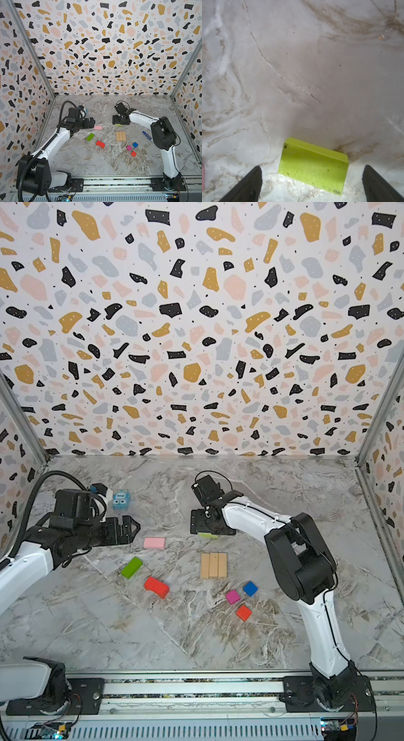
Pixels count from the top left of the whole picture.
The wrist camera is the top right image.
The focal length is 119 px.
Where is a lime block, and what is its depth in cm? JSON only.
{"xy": [312, 169], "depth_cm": 10.6}
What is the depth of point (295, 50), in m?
0.118
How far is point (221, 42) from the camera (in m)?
0.131
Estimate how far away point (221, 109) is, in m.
0.135
